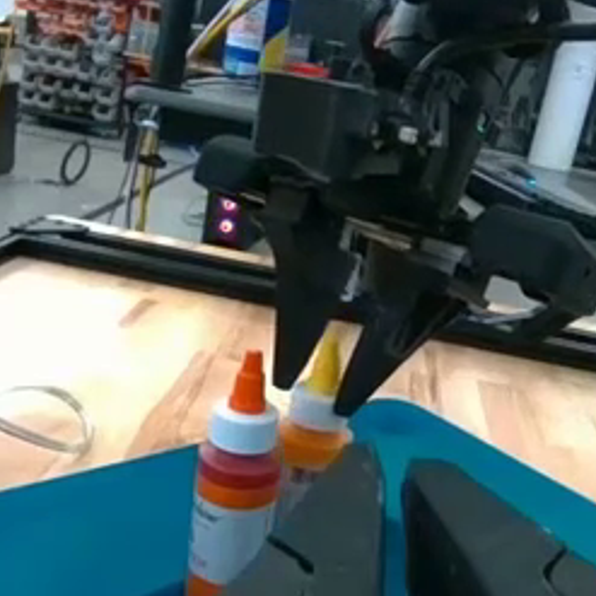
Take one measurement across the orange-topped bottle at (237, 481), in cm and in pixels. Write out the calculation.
Actual size ≈ 3.4 cm
Edges: (198, 477), (277, 485)
Size in pixels = √((277 - 198)² + (485 - 477)²) = 79 px
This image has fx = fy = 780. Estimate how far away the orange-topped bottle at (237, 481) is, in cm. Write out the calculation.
Depth = focal length × actual size / size in pixels = 780 × 3.4 / 79 = 33.6 cm
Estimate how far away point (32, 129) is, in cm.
504.2
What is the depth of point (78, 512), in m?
0.329
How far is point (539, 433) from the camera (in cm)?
71.1
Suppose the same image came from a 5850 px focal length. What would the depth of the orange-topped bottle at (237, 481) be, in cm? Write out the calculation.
Depth = focal length × actual size / size in pixels = 5850 × 3.4 / 79 = 251.8 cm
